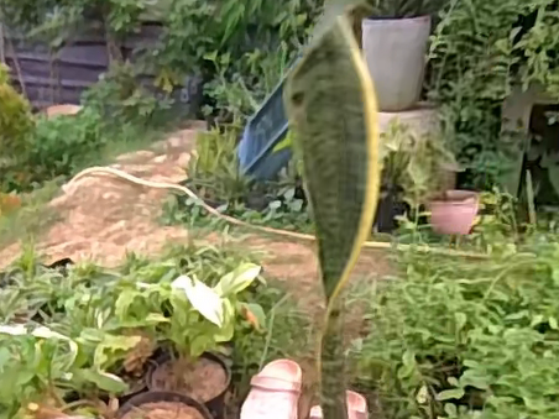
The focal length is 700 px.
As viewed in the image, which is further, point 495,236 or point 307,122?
point 495,236

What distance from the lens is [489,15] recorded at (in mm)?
2286

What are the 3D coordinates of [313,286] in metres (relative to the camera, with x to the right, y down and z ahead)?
(0.091, 0.224, 2.045)

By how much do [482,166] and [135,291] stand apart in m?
1.43

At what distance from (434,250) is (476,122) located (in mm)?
900

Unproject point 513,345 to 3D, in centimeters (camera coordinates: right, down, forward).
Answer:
(38.7, 23.3, 123.9)

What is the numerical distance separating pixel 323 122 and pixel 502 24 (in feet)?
6.75

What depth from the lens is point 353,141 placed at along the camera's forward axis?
36.5cm

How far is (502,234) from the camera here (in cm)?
163.2

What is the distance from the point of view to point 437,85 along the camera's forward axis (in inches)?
94.16

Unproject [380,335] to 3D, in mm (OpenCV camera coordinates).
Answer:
(180, 235, 1319)

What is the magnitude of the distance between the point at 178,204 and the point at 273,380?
133.6 centimetres

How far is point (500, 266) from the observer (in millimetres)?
1533

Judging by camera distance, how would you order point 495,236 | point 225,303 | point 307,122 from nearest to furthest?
point 307,122
point 225,303
point 495,236

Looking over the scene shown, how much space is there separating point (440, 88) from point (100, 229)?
131.1 cm

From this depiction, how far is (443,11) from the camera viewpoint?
2378 millimetres

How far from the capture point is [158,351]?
1522 millimetres

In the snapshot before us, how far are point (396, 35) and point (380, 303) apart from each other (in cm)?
140.1

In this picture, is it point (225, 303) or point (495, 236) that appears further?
point (495, 236)

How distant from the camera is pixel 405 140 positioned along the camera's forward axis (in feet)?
7.66

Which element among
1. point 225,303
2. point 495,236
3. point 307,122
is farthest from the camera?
point 495,236

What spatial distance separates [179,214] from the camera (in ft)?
8.46
